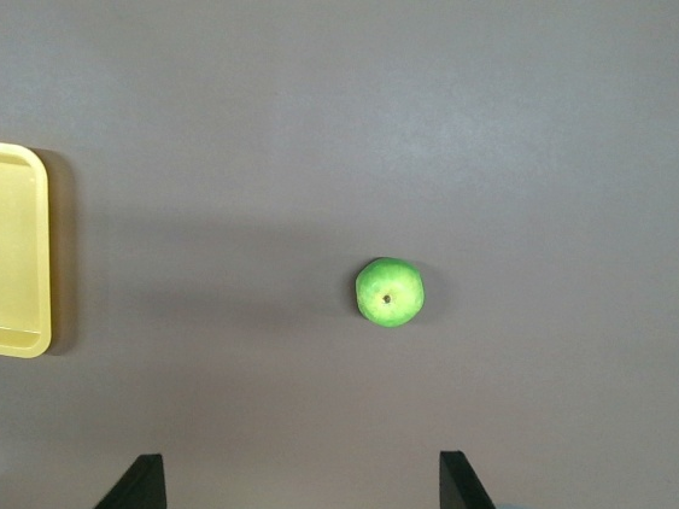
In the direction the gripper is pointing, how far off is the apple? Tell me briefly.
Still 354 mm.
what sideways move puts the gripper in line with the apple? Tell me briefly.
Probably 77 mm right.
